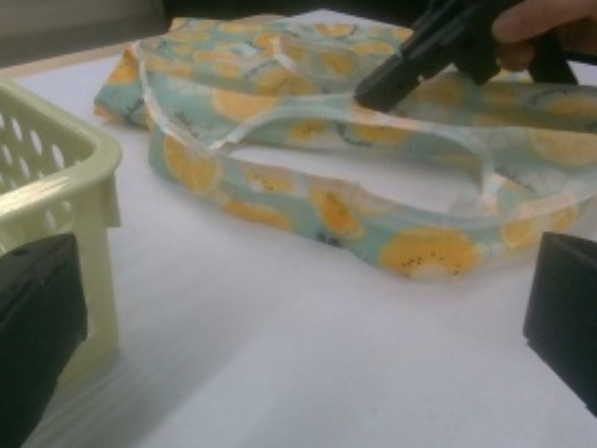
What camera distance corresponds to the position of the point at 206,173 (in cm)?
24.9

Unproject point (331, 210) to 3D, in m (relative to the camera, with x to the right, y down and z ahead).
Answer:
(0.015, -0.006, 0.227)

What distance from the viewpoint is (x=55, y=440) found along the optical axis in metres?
0.144

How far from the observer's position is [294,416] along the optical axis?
0.531 feet

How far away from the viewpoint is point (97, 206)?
13.0 cm

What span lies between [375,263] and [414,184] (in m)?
0.080

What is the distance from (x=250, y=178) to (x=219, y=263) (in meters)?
0.046

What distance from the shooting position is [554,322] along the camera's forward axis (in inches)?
3.37

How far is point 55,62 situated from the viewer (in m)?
0.485

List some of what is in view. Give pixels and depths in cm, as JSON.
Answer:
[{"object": "perforated plastic basket", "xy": [1, 164], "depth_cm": 18.8}]

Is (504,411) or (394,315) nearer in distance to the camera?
(504,411)

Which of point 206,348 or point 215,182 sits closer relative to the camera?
point 206,348

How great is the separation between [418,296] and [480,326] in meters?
0.027

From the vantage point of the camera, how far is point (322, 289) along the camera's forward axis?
0.213m

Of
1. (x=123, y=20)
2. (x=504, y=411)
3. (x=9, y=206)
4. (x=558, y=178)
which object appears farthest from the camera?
(x=123, y=20)

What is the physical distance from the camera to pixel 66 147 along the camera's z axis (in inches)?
5.66

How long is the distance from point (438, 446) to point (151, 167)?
211 millimetres

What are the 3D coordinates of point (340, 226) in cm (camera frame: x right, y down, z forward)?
(1.9, 0.1, 23.0)
